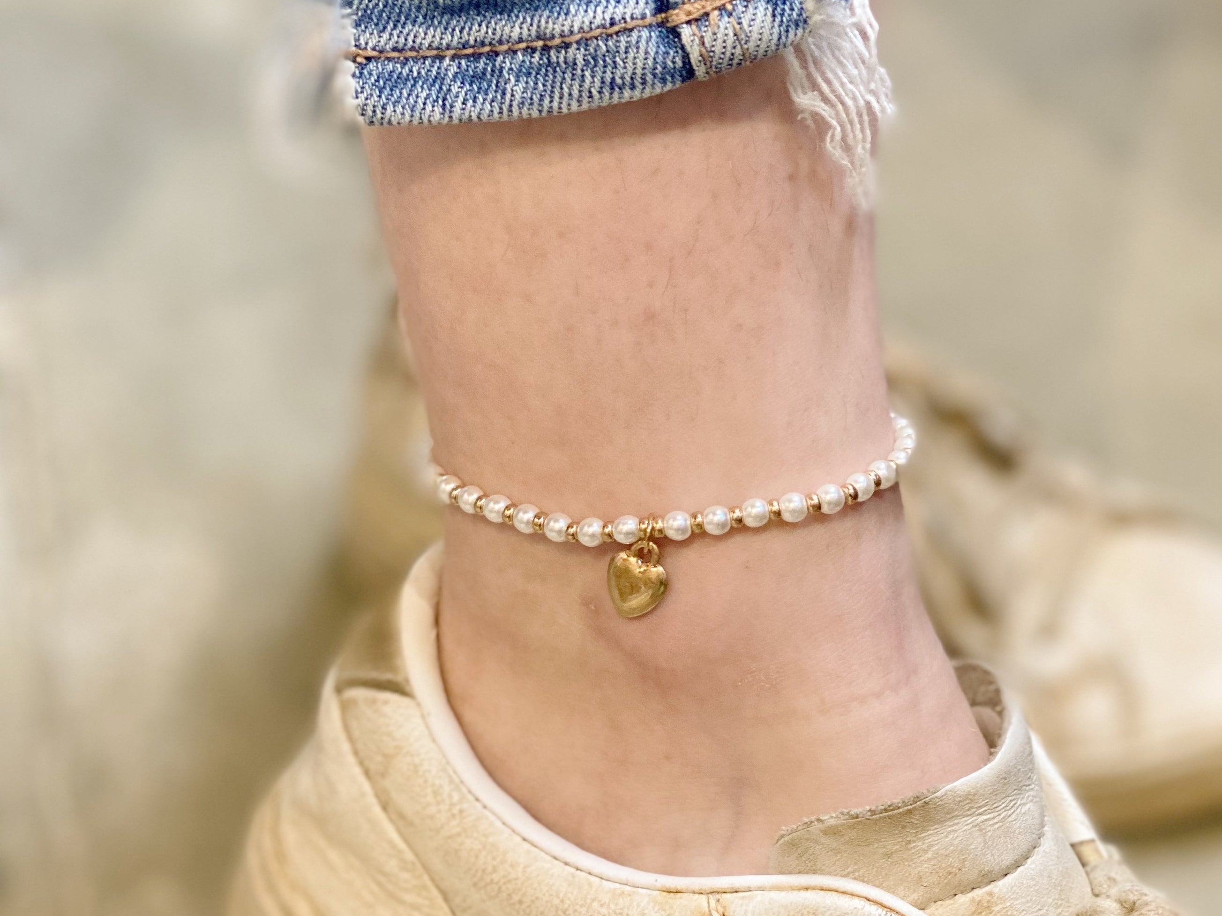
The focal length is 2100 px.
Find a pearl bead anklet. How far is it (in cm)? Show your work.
Position in the image: (641, 532)
Endpoints: (443, 502), (895, 481)
Apparent span = sqrt((895 - 443)^2 + (502 - 481)^2) = 452 px
Real span ≈ 6.3 cm
Distance = focal length * real span / apparent span = 2100 * 6.3 / 452 = 29.3 cm
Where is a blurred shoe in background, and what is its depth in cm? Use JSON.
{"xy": [1021, 599], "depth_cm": 46.8}
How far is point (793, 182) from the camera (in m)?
0.280
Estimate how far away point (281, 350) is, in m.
0.552
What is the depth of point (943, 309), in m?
0.598
